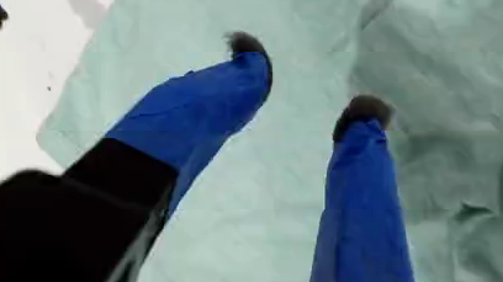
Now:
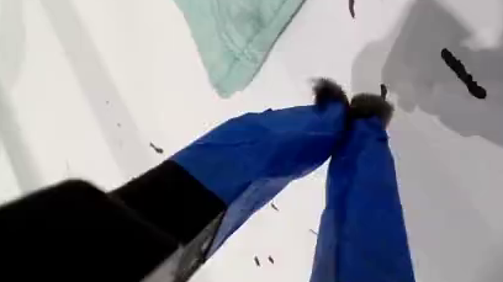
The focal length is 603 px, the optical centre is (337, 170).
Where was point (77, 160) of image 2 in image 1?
out of view
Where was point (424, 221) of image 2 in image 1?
out of view
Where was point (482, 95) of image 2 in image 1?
out of view
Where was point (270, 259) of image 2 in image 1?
out of view
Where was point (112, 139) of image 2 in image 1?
out of view
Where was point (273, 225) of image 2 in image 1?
out of view
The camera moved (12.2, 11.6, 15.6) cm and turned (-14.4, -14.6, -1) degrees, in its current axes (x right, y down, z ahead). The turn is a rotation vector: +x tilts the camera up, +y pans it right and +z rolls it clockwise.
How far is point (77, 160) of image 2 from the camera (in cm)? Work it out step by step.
Same point in image 1: out of view, so can't triangulate
Estimated depth ~ 34.8 cm
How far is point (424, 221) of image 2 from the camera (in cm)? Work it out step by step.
Same point in image 1: out of view, so can't triangulate
Estimated depth ~ 18.5 cm
